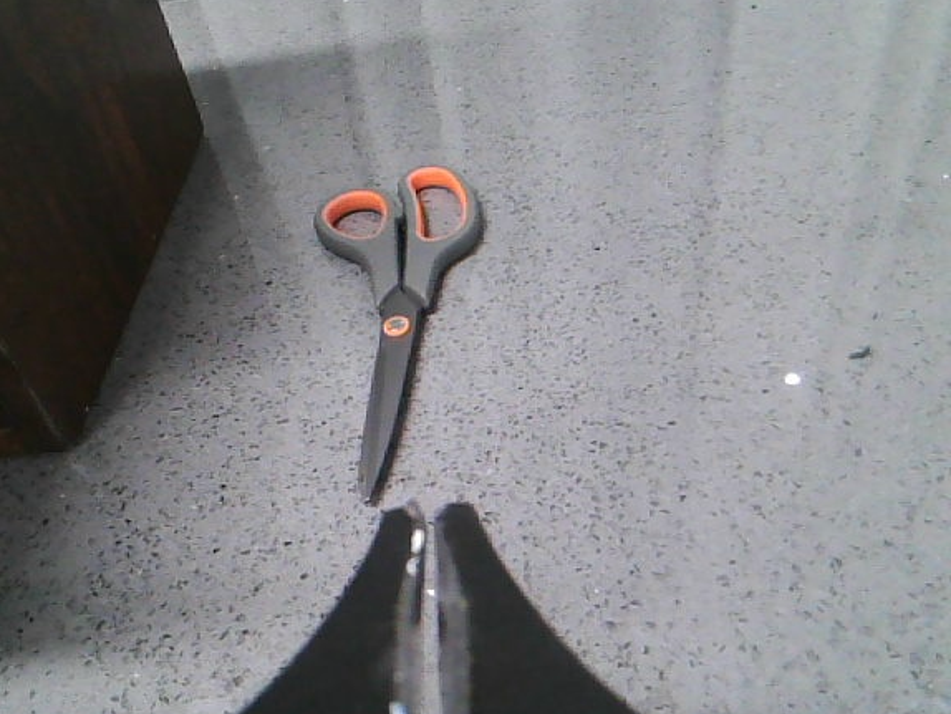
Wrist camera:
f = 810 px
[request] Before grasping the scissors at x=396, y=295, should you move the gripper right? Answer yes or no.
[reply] No.
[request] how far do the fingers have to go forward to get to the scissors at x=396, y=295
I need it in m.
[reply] 0.225 m.
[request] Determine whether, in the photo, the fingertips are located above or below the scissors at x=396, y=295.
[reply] Below.
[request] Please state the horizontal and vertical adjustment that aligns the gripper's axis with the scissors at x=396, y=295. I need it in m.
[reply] 0.010 m left, 0.029 m down.
